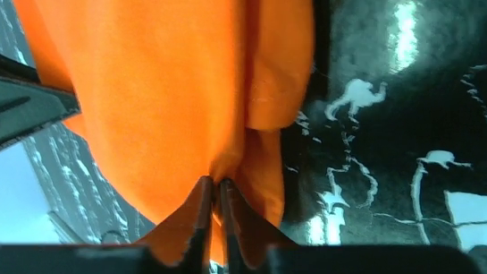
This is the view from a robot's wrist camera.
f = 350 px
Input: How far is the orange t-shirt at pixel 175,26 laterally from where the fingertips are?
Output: Left by 0.6 inches
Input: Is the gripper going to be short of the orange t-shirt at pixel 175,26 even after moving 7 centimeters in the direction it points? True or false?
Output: False
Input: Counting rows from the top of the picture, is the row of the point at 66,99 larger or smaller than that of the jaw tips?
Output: Smaller
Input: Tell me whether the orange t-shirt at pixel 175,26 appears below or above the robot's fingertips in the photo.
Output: Above
